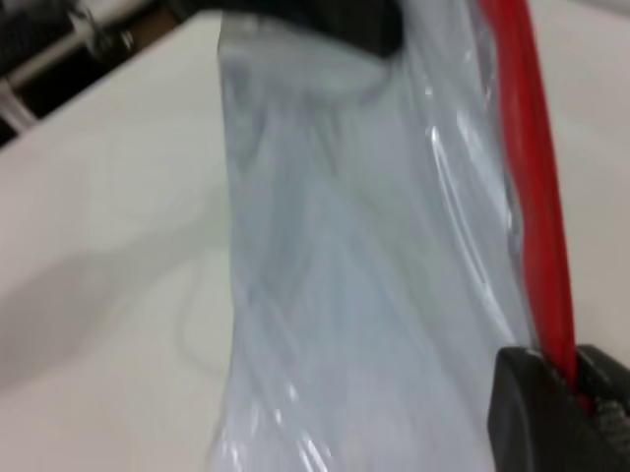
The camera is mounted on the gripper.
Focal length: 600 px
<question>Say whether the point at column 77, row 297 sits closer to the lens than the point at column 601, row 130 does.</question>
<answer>no</answer>
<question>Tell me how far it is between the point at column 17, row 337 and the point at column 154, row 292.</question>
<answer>4.5in</answer>
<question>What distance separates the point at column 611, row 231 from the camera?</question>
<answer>11.5in</answer>
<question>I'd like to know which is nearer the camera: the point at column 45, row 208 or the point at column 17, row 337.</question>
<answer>the point at column 17, row 337</answer>
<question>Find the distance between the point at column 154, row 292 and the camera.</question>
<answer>15.8in</answer>
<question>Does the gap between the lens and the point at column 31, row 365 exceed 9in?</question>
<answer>yes</answer>
